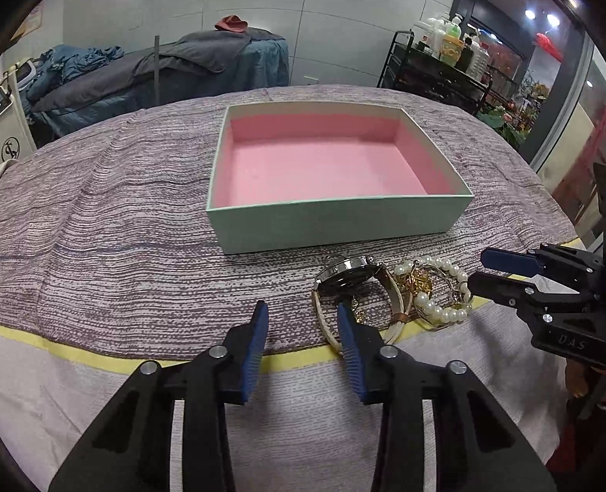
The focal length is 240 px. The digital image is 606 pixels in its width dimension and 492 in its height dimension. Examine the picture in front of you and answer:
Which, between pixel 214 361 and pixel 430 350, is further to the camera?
pixel 430 350

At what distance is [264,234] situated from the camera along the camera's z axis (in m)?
0.153

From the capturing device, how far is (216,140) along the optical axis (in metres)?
0.238

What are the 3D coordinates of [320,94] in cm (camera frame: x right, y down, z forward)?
(2.8, -24.7, 33.2)

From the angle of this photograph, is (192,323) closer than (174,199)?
Yes

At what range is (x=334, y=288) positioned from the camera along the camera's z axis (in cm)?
14.6

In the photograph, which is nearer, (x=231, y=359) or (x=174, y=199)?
(x=231, y=359)

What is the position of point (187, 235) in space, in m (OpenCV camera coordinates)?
(-0.090, -0.008, 0.170)

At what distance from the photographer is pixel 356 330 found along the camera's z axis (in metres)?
0.092

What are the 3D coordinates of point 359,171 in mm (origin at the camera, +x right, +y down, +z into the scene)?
(57, -75, 226)

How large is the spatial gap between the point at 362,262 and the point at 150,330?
138 mm

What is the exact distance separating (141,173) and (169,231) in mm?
93

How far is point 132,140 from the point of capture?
0.753 ft

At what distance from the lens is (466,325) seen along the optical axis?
0.465ft

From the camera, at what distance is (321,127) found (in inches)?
9.48

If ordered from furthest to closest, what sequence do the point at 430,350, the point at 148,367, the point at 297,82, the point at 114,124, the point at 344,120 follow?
the point at 297,82 > the point at 114,124 > the point at 344,120 > the point at 430,350 > the point at 148,367

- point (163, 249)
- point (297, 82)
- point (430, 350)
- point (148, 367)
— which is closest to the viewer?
point (148, 367)

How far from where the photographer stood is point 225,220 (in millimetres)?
135

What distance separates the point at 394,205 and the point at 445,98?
2.738 feet

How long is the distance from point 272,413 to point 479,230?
0.247 meters

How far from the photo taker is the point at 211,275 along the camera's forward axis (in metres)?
0.155

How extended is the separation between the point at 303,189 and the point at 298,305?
10.6 centimetres

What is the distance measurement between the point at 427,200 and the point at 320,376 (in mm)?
133
